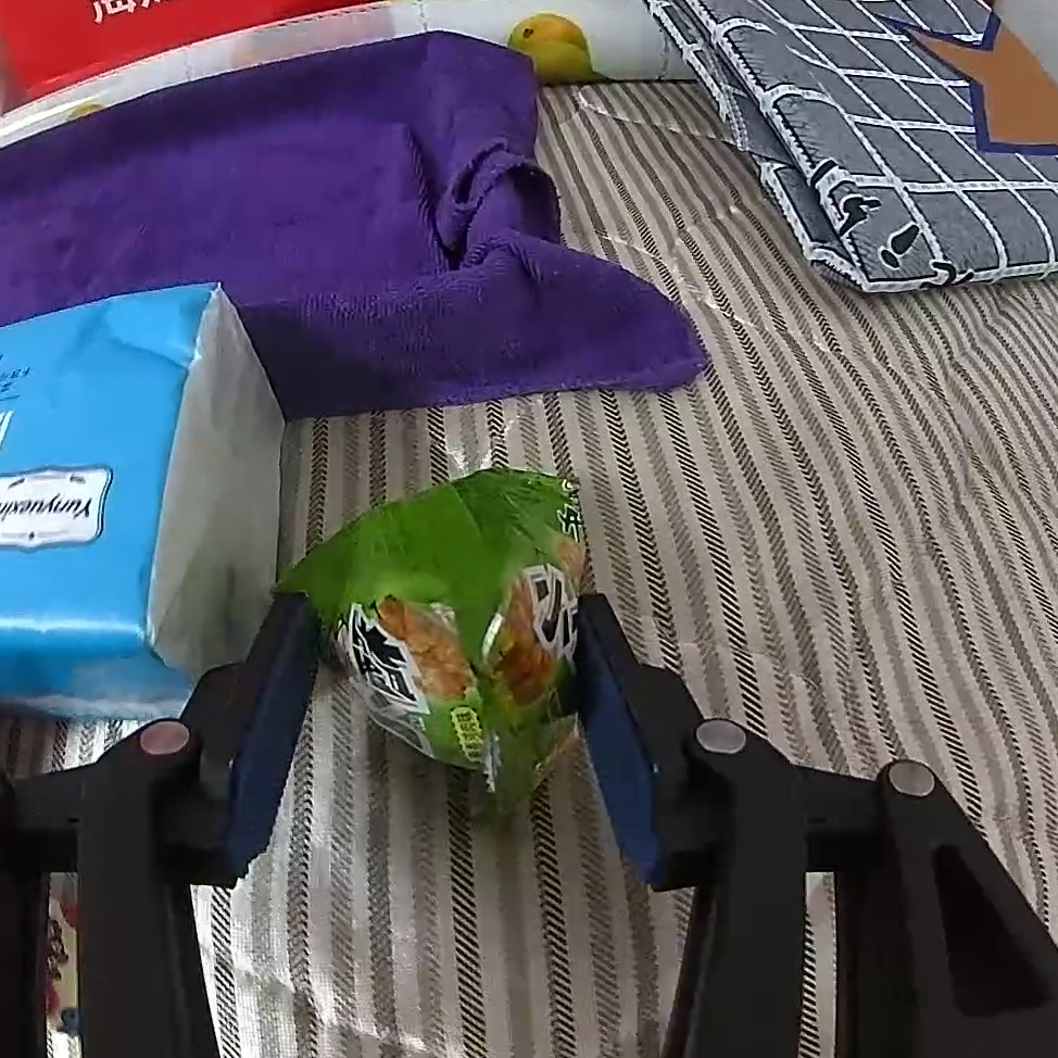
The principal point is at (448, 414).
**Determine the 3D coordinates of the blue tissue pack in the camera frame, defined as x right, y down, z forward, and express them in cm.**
(-6.9, 1.2, 10.0)

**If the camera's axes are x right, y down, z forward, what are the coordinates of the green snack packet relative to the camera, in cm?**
(0.1, 2.3, 10.0)

